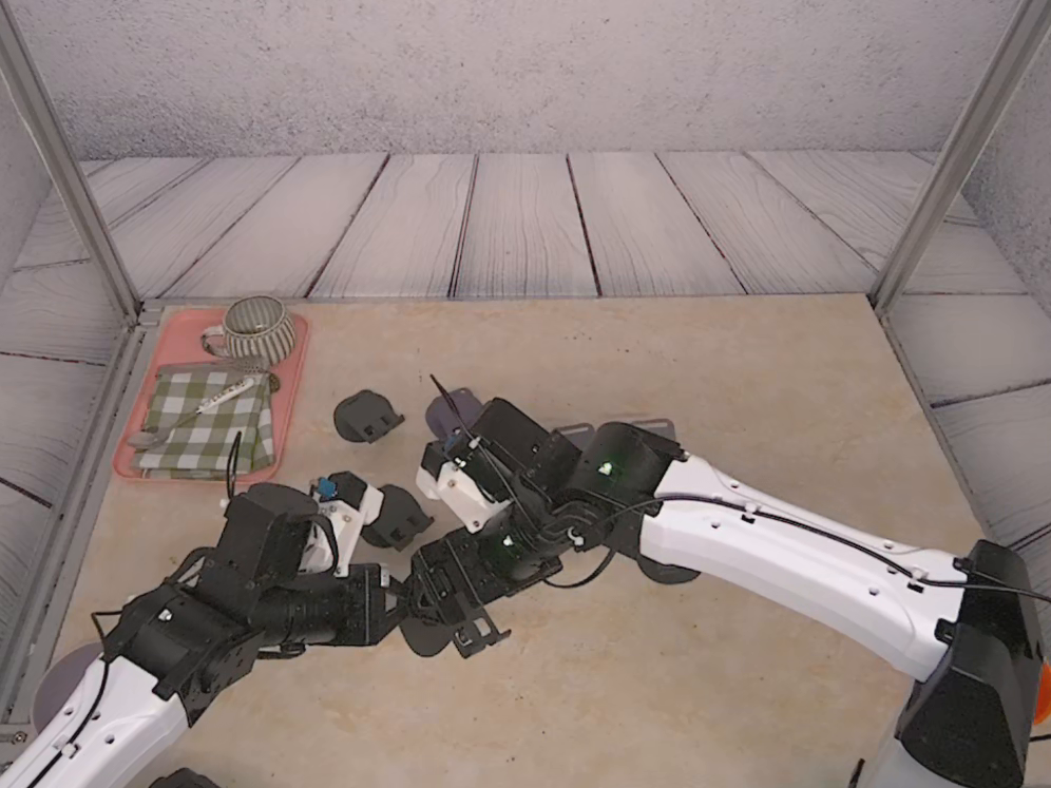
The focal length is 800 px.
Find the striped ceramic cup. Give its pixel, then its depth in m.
(263, 330), 1.103 m
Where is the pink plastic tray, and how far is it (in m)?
(178, 340), 1.204 m
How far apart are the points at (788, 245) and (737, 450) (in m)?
0.35
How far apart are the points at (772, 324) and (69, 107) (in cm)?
103.3
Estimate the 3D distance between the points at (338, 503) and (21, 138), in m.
0.68
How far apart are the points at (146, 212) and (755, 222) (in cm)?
88.7
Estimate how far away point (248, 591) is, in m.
0.57
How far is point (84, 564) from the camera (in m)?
0.95
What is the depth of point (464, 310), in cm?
124.3
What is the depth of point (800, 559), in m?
0.48
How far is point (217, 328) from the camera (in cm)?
111.5
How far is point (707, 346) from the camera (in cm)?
118.5
